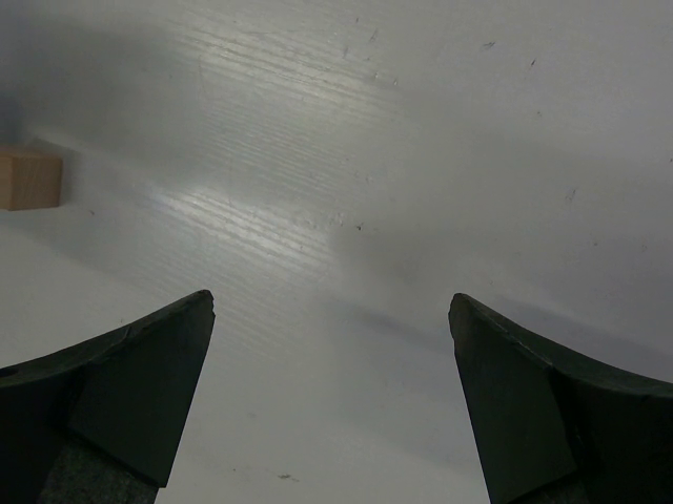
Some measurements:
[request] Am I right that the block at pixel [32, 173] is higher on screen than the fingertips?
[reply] yes
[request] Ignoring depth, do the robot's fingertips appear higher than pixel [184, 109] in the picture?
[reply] no
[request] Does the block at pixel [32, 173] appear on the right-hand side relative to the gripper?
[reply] no
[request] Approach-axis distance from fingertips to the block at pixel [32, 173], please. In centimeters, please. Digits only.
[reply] 9.7
